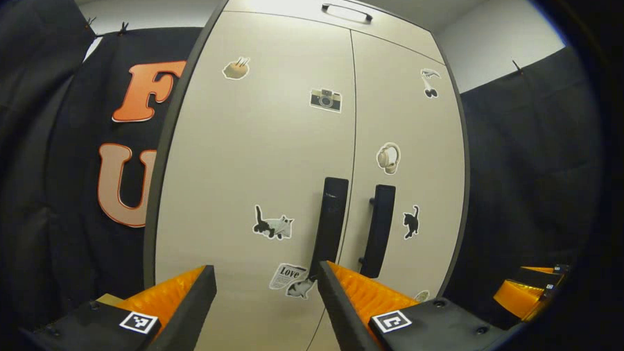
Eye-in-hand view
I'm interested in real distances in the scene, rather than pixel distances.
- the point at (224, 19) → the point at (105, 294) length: 121.5 cm
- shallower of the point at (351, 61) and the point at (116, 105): the point at (351, 61)
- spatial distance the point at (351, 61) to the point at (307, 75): 9.7 cm
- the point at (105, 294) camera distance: 50.6 cm
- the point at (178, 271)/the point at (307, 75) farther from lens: the point at (307, 75)
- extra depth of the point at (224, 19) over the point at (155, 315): 23.1 cm
